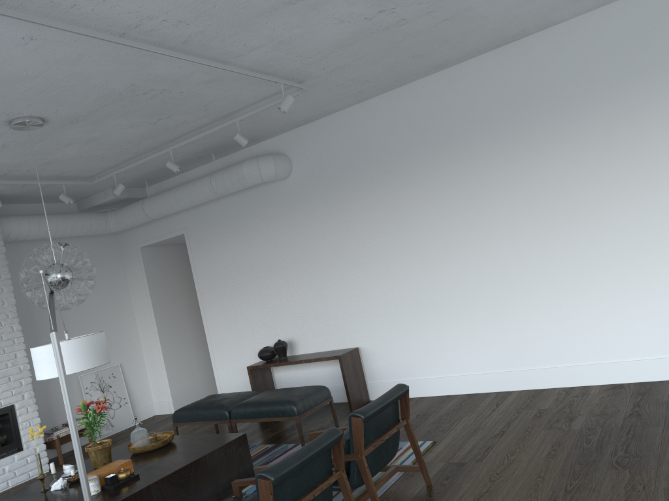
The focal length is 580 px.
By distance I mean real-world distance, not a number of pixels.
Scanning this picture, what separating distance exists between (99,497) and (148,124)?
3.23m

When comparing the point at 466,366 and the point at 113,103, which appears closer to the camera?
the point at 113,103

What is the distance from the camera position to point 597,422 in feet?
14.1

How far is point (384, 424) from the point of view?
367 centimetres

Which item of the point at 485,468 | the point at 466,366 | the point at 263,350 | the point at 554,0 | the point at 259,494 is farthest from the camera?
the point at 263,350

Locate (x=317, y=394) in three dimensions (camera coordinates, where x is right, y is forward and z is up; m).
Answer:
(-0.16, 5.50, -1.37)

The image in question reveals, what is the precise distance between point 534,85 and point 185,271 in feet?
19.2

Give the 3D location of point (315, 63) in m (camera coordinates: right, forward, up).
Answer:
(-0.15, 4.78, 1.54)

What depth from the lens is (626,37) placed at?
15.9 ft

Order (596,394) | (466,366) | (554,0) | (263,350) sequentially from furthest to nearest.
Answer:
(263,350) → (466,366) → (596,394) → (554,0)

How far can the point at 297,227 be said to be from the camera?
6844mm

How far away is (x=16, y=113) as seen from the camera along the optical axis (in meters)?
4.44

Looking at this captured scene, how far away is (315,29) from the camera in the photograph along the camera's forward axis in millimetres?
4107

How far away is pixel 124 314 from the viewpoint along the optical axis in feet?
27.6

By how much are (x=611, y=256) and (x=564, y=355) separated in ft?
3.31

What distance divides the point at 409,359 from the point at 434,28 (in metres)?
3.36

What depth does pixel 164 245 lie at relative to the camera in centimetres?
875

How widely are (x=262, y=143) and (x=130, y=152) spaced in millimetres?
1553

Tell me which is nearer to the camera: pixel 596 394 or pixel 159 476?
pixel 159 476

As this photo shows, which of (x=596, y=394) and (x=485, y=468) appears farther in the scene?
(x=596, y=394)

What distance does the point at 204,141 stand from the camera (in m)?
6.41

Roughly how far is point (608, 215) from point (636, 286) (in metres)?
0.66

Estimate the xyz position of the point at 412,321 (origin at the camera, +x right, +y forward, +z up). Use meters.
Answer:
(0.83, 6.15, -0.75)
